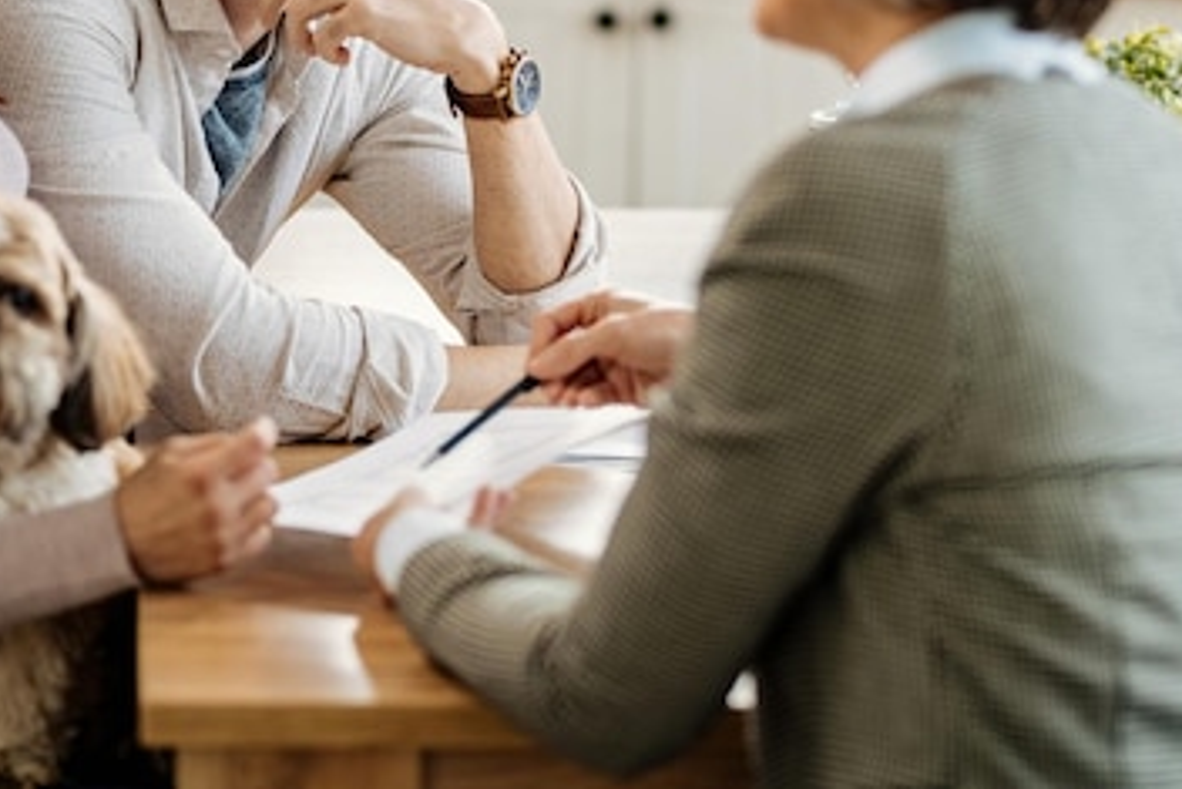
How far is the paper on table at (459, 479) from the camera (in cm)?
193.5
